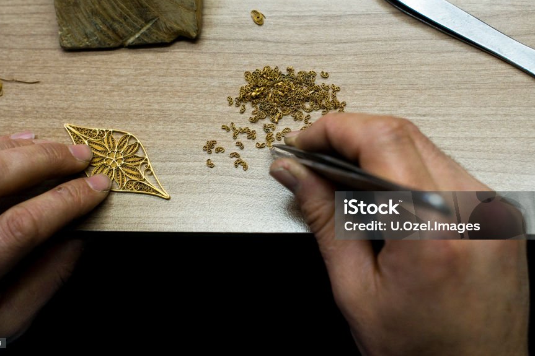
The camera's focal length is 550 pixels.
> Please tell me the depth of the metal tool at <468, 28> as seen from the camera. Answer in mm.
302 millimetres
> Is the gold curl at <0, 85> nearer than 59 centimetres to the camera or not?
yes
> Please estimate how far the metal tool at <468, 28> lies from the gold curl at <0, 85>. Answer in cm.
26.2 centimetres
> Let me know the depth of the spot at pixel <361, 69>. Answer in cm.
29.9 centimetres
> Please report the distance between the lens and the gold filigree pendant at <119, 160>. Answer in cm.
28.6 centimetres
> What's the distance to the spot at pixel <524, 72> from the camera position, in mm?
295 millimetres
